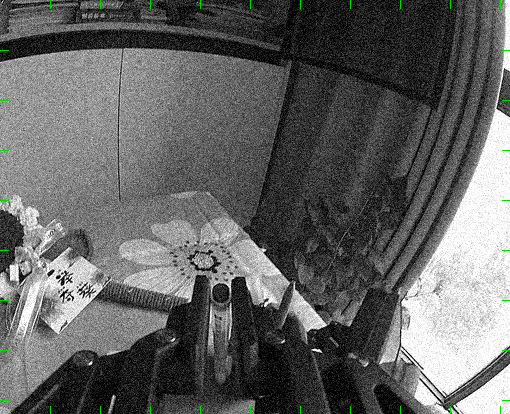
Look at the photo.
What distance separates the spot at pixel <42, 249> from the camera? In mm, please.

287 millimeters

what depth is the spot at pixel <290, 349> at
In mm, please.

69 millimeters

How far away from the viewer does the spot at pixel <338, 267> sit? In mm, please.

685 millimeters

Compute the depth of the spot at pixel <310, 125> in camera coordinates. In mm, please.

874 millimeters

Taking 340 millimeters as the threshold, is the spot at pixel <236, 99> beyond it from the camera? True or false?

true

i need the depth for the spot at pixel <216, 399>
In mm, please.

234 millimeters

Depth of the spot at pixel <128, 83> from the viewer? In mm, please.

551 millimeters

